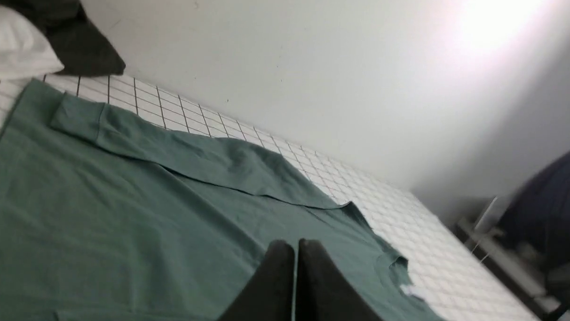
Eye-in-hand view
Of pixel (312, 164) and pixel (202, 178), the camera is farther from pixel (312, 164).
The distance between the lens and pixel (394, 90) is 102cm.
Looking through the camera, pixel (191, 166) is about 64cm away.
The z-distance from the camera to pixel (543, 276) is 134cm.
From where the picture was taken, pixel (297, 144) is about 103cm away.
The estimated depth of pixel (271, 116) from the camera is 94cm.
